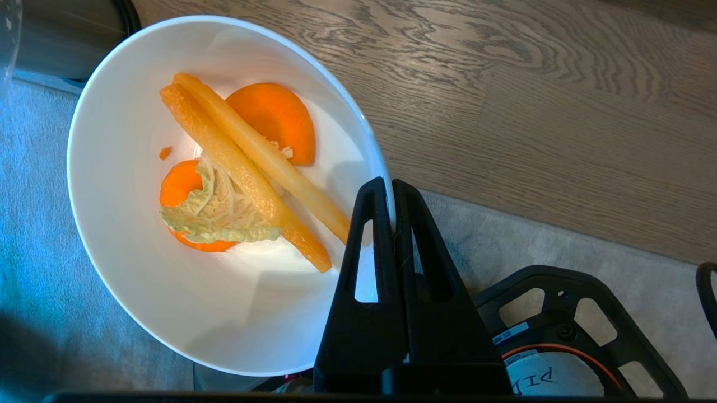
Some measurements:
**Can you tell me whether the spot at x=672, y=296 or the scraps at x=241, y=167 is closer to the camera?**
The scraps at x=241, y=167.

**The dish at x=168, y=279 is how far from the camera?**
14.6 cm.

**Between the spot at x=41, y=199 and the spot at x=712, y=201, which is further from where the shot was taken?**
The spot at x=41, y=199.

**Is it more than 8 cm from the camera to the spot at x=186, y=244? (yes/no)**
Yes.

**Quick one: depth of the spot at x=262, y=176?**
13.4 cm.

**What's the range from the camera to the spot at x=289, y=132?**
13.6 cm.

